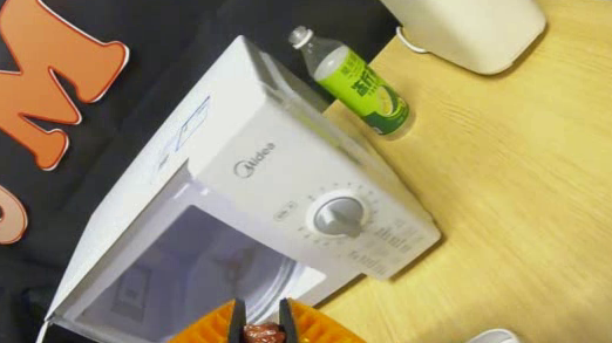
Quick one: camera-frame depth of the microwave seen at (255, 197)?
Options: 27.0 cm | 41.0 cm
27.0 cm
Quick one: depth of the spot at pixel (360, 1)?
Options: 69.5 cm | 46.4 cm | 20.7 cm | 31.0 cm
69.5 cm
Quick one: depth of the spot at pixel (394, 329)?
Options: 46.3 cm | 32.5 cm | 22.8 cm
32.5 cm
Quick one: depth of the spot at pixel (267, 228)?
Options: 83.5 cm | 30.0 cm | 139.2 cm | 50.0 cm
30.0 cm
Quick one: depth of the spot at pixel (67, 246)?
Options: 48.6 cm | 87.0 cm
87.0 cm
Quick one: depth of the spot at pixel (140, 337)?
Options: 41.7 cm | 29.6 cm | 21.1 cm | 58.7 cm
41.7 cm
